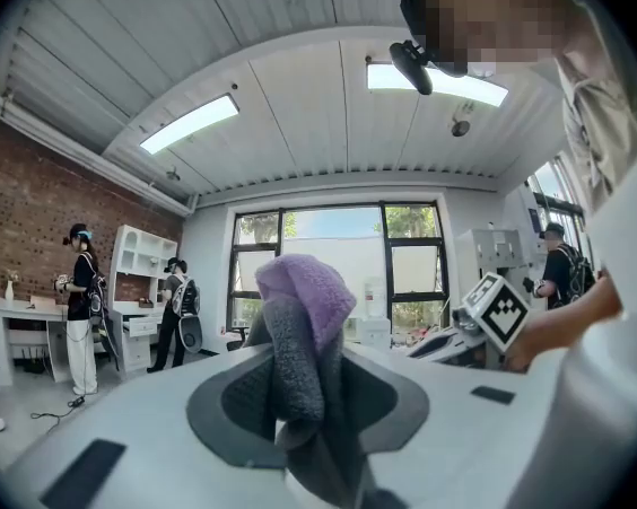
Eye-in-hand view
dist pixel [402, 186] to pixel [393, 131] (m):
0.9
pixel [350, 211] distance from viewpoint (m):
2.8
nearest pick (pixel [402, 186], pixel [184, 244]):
pixel [402, 186]
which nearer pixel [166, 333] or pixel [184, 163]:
pixel [166, 333]
